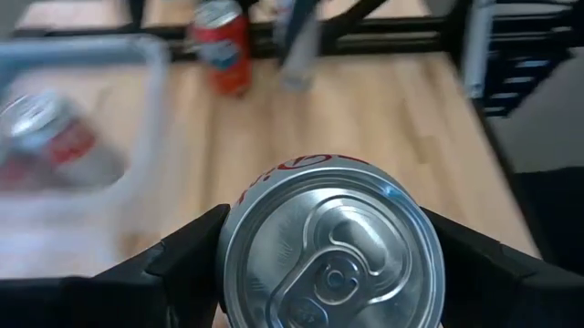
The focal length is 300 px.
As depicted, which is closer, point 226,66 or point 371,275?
point 371,275

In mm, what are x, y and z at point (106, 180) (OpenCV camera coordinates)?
(-242, 18, 377)

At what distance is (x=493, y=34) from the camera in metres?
0.52

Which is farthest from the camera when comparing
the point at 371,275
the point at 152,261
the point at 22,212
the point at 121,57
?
the point at 121,57

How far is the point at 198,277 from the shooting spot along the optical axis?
7.5 cm

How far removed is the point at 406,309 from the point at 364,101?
1.359 ft

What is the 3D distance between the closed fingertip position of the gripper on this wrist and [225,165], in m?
0.32

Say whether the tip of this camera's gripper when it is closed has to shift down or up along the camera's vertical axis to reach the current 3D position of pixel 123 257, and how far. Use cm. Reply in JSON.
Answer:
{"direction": "down", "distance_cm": 8.8}

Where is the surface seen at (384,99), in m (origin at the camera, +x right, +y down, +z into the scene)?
(0.142, -0.106, 0.466)

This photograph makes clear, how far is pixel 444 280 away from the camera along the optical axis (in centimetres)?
8.1

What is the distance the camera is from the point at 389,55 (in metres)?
0.52

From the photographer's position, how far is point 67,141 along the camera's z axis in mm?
304

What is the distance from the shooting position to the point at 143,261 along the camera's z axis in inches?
2.53

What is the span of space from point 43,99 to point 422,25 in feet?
1.86

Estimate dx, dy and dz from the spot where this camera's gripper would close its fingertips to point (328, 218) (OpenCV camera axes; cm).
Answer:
(0.0, -0.4, -2.2)

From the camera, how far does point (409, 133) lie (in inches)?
17.11

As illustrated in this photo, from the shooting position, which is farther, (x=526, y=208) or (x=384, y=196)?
(x=526, y=208)

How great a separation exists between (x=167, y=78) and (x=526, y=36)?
62.5 cm

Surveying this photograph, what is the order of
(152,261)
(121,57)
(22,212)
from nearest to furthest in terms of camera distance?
(152,261)
(22,212)
(121,57)

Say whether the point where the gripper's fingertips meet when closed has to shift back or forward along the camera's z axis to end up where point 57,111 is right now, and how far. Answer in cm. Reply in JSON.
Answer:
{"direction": "forward", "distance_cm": 18.4}

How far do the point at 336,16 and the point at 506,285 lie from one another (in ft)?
1.62

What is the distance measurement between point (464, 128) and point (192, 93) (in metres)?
0.42

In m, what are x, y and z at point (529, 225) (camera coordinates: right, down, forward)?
(0.296, 0.074, 0.367)

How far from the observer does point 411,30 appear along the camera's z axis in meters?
0.53

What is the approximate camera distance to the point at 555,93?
1.67m

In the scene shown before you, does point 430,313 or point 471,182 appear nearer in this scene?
point 430,313

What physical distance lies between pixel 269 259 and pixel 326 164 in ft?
0.11
